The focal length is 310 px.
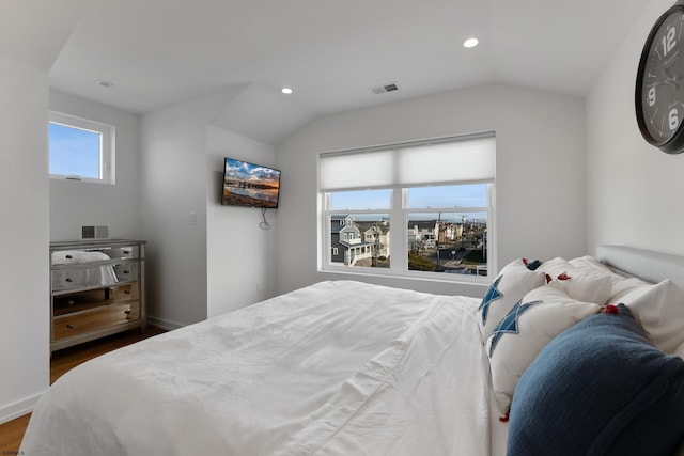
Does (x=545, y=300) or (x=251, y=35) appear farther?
(x=251, y=35)

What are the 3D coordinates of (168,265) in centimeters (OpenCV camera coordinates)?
(-201, 43, 354)

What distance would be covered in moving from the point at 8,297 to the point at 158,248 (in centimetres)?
168

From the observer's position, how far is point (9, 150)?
197 centimetres

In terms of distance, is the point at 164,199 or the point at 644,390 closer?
the point at 644,390

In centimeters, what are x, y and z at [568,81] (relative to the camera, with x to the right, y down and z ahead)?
(180, -116, 243)

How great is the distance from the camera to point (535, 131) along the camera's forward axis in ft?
9.05

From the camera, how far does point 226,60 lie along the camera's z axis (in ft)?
8.32

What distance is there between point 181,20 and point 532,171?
3.03 meters

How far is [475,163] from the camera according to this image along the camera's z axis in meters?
3.06

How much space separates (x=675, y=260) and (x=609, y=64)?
1649mm

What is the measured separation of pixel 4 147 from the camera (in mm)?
1948

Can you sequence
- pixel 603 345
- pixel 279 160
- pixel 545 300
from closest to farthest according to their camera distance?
pixel 603 345, pixel 545 300, pixel 279 160

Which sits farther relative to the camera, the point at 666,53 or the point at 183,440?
the point at 666,53

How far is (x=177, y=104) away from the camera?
11.3ft

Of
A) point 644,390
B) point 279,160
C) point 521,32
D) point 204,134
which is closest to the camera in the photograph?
point 644,390

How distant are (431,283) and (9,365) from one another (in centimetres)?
333

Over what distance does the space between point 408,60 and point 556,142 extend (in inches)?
58.7

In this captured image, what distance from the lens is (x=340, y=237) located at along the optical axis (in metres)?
3.93

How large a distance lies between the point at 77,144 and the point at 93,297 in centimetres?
166

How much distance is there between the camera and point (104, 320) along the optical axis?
3.10 meters

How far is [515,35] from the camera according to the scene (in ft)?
6.78

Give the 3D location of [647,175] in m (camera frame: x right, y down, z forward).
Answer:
(1.55, -0.27, 1.55)
